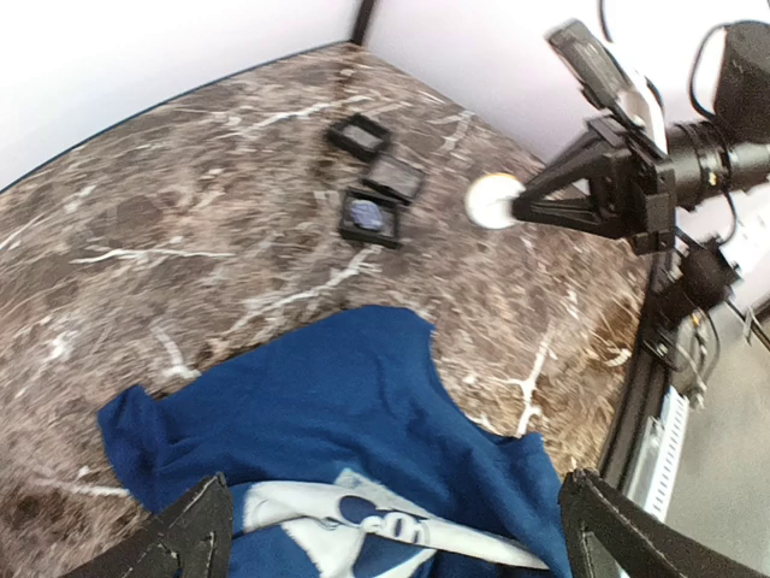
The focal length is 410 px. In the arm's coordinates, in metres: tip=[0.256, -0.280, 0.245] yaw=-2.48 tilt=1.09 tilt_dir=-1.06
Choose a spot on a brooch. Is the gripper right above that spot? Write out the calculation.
Brooch: at (366, 216)
Spot straight below the gripper: (307, 537)
Error right in the image ≈ 0.042 m
Error up in the image ≈ 0.326 m
Image right, in the arm's axes = (cos(yaw), sin(yaw)) = (cos(-2.48), sin(-2.48)) = (-0.789, -0.614)
Image up, in the arm's axes = (-sin(yaw), cos(yaw)) = (0.614, -0.789)
Move = error right × image right + error up × image up = 0.042 × (-0.789, -0.614) + 0.326 × (0.614, -0.789) = (0.167, -0.283) m
Target = tip + move = (0.256, -0.280) + (0.167, -0.283) = (0.423, -0.563) m
Length of the move = √(0.167² + (-0.283)²) = 0.329 m
Lined up (within 0.02 m)? 0.329 ≥ 0.02, so no
